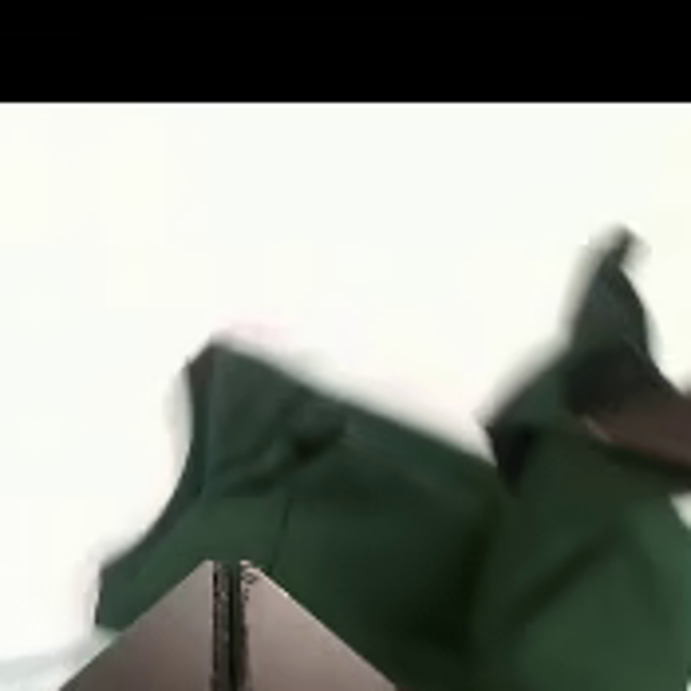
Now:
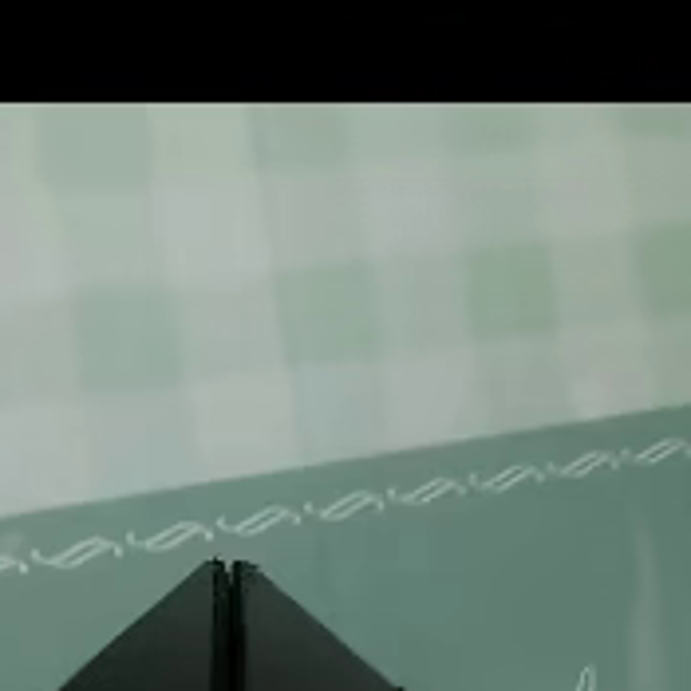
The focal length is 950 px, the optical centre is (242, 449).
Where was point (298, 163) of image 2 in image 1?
[187, 430]
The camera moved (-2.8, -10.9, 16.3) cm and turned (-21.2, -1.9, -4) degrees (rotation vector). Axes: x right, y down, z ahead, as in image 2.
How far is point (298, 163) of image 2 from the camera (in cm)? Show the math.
In image 1: (187, 430)
Lens distortion: small
Without the rotation = (187, 430) rotated by (21.2, 1.9, 4) degrees = (230, 56)
Shift in y = 56 - 163 = -107 px
Pixels from centre = 56 - 449 = -393 px
Depth = (focal length * move down - pixels from centre * move ahead) / shift = (950 * (-10.9) - (-393) * 16.3) / (-107) = (-10355 - (-6405.9)) / (-107) = -3949.1 / (-107) = 36.9 cm
